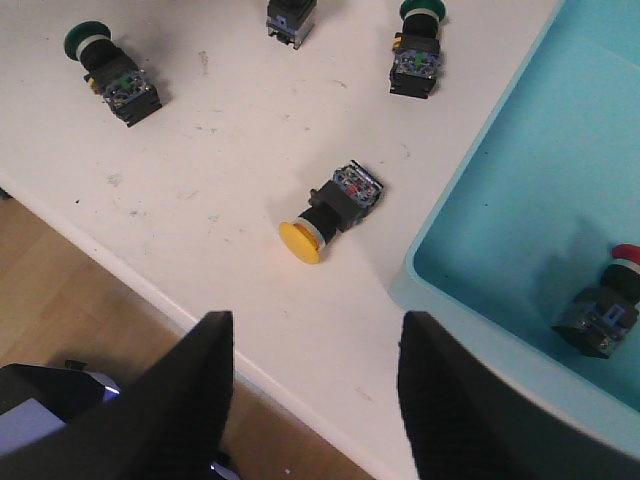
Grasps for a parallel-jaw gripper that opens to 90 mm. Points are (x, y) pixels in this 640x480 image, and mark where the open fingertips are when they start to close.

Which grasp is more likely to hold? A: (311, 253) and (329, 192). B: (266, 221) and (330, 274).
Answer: B

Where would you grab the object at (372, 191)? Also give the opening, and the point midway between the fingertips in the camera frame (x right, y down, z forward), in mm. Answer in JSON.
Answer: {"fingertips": [[295, 201], [346, 244]], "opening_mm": 50, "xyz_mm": [3, -4, 364]}

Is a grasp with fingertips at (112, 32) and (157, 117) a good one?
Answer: Yes

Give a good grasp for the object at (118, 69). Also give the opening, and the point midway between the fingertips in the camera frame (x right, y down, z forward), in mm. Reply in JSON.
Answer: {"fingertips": [[83, 102], [148, 64]], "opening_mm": 59, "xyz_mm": [-158, -115, 392]}

